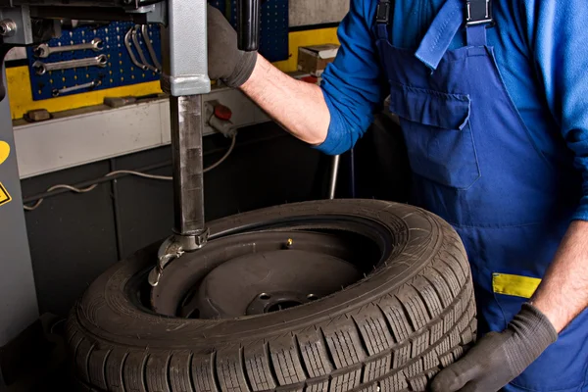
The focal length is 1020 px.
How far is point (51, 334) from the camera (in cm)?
246.2
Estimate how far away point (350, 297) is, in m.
2.106
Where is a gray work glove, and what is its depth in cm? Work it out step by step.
Pixel: (226, 52)
Opposite edges: (209, 5), (239, 85)
Size in pixels = √((239 − 209)² + (85 − 5)²) = 85 px
True size ≈ 19.2 cm
Depth = focal length × true size ÷ size in pixels = 1020 × 19.2 ÷ 85 = 230.4 cm
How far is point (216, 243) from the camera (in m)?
2.508
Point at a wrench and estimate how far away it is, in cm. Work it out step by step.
Pixel: (70, 64)
Opposite edges: (33, 68), (107, 60)
Size in pixels = √((107 − 33)² + (68 − 60)²) = 74 px
True size ≈ 22.7 cm
Depth = focal length × true size ÷ size in pixels = 1020 × 22.7 ÷ 74 = 312.9 cm
